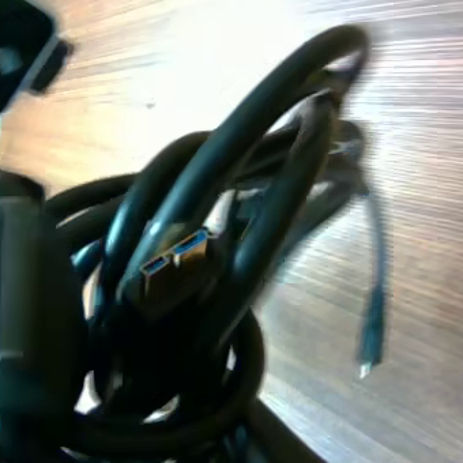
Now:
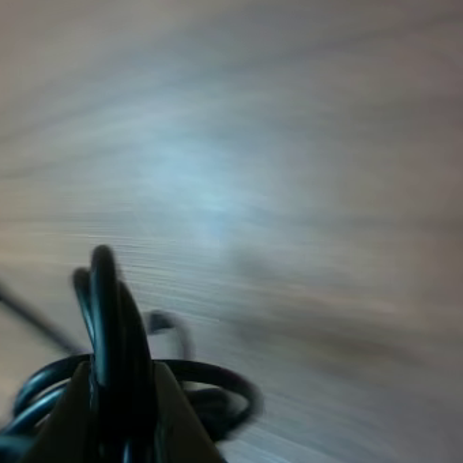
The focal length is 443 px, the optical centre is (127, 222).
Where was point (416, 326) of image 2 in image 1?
out of view
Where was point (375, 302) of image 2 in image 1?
out of view
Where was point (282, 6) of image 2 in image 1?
out of view
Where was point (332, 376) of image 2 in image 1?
out of view
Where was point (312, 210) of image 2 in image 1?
out of view
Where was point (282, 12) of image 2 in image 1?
out of view
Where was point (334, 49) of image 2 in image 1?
out of view
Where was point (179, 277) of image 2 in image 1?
[364, 272]
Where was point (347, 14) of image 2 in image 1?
out of view
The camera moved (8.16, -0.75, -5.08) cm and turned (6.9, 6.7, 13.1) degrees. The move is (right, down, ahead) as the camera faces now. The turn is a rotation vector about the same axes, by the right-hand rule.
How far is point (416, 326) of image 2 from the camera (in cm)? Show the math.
Match in image 1: out of view, so can't triangulate
Depth ≈ 22.4 cm
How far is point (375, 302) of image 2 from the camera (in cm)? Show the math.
Match in image 1: out of view, so can't triangulate
Depth ≈ 23.8 cm
